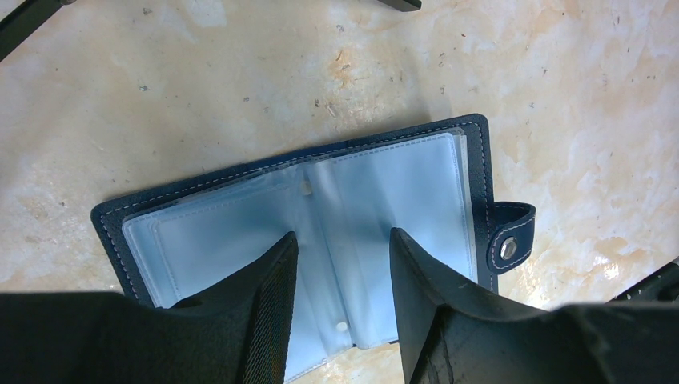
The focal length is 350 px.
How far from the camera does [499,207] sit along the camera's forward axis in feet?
0.495

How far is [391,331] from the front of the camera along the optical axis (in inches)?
6.51

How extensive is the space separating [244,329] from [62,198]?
0.341 ft

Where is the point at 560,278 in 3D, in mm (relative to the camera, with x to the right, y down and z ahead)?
(137, 55, 219)

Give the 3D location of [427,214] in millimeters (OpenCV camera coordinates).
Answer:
(36, 9, 149)

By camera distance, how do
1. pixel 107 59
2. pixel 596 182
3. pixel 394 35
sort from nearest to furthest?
pixel 107 59, pixel 394 35, pixel 596 182

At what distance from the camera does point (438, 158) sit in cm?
14.1

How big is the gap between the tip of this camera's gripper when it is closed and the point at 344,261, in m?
0.011

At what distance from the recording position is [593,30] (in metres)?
0.181

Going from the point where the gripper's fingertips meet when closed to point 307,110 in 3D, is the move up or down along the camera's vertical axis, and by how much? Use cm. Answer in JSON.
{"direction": "up", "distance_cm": 5.4}

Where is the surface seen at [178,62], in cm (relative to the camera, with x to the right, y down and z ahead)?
(-6.1, -4.8, 12.6)

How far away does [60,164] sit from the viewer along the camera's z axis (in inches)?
4.79

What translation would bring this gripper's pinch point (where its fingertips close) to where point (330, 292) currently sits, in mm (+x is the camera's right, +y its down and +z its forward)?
(-7, 26, 8)

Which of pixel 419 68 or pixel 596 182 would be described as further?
pixel 596 182

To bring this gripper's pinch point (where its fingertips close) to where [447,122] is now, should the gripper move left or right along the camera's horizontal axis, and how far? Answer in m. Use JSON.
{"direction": "right", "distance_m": 0.042}

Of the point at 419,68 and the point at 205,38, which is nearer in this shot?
the point at 205,38

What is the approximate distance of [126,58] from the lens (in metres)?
0.120

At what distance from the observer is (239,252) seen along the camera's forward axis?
0.141 metres

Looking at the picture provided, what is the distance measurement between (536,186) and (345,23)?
0.450 feet

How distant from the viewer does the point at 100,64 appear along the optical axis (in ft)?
0.389

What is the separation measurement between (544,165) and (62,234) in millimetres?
228

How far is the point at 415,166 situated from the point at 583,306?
11.0 centimetres

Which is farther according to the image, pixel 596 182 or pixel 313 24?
pixel 596 182

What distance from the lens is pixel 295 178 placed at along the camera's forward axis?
5.64 inches

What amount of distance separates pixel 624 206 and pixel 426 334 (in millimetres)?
221

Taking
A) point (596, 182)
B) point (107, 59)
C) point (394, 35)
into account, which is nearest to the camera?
point (107, 59)

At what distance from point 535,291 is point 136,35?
244 mm
